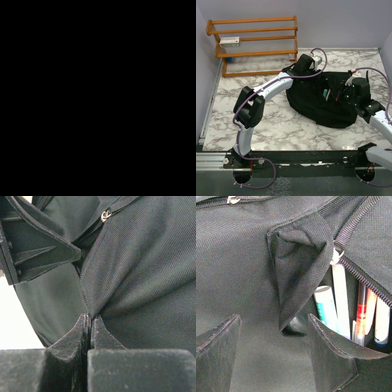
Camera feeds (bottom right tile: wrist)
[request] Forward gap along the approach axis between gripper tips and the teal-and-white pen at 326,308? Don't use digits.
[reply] Three centimetres.
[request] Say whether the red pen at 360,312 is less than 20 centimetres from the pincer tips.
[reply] Yes.
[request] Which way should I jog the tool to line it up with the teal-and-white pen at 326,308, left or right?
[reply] Right.
